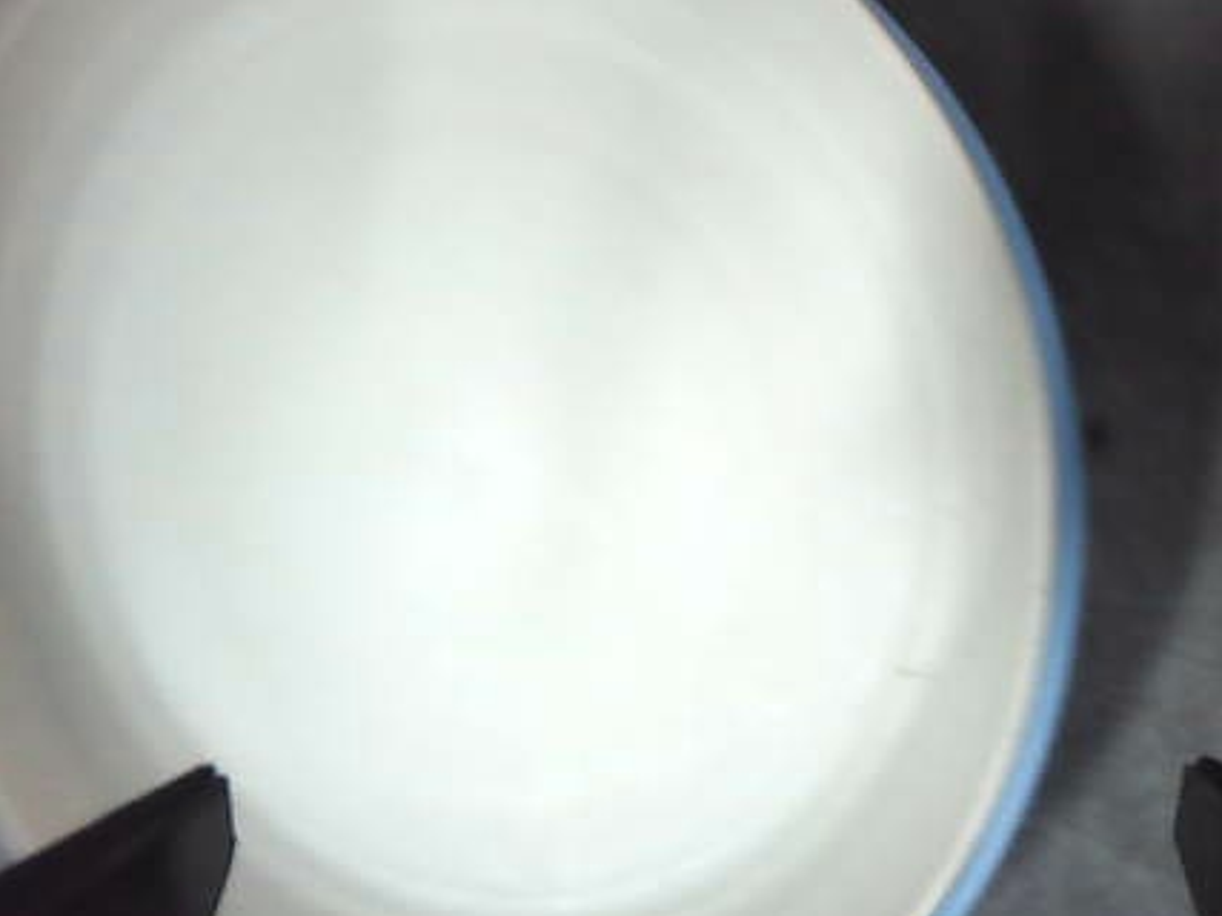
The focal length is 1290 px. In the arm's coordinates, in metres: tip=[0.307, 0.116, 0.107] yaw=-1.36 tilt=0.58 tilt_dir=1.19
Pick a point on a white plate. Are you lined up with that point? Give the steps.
White plate: at (462, 396)
Where the gripper would land: (925, 685)
Offset right in the image ≈ -0.083 m
Offset up in the image ≈ 0.040 m
Image right, in the arm's axes = (cos(yaw), sin(yaw)) = (cos(-1.36), sin(-1.36)) = (0.209, -0.978)
Image up, in the arm's axes = (-sin(yaw), cos(yaw)) = (0.978, 0.209)
Move = offset right × image right + offset up × image up = -0.083 × (0.209, -0.978) + 0.040 × (0.978, 0.209) = (0.022, 0.090) m
Goal = tip + move = (0.307, 0.116) + (0.022, 0.090) = (0.329, 0.206) m
Length of the move = √(0.022² + 0.090²) = 0.093 m
Lined up (within 0.02 m)? 0.093 ≥ 0.02, so no
